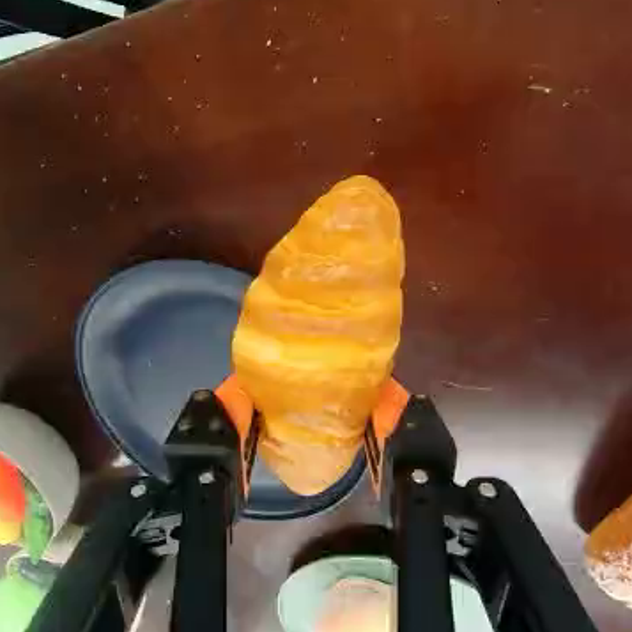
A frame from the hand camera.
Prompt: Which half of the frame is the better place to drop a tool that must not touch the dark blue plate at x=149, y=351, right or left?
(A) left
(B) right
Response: B

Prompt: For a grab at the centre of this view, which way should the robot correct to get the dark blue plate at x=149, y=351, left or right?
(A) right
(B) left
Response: B

